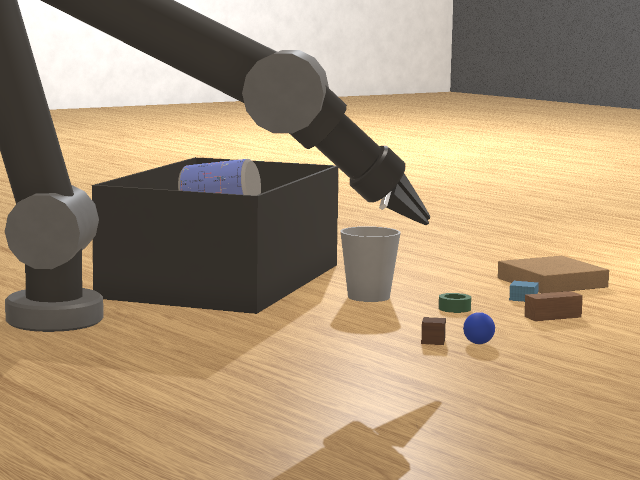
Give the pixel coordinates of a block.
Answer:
[522, 290]

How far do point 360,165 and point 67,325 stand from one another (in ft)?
1.472

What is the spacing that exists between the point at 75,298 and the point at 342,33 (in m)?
4.289

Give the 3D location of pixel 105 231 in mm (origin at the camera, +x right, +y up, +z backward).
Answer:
(-315, 12, -1991)

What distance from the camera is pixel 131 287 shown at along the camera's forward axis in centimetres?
199.3

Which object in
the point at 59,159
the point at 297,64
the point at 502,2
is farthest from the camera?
the point at 502,2

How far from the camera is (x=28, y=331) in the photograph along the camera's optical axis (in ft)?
5.955

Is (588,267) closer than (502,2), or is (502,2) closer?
(588,267)

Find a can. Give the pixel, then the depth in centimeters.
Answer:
(221,177), 204.2 centimeters

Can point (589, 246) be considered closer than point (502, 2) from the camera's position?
Yes

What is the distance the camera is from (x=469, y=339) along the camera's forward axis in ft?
5.842

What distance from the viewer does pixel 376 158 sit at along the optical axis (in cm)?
175.6

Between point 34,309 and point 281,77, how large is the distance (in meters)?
0.462

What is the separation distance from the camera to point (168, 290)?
1.974m

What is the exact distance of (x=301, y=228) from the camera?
2099mm

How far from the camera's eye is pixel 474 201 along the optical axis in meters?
3.031

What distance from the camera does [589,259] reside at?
2383 mm

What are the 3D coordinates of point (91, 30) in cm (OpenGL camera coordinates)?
(-87.8, 80.5, -520.8)

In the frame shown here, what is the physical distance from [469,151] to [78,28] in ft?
6.158
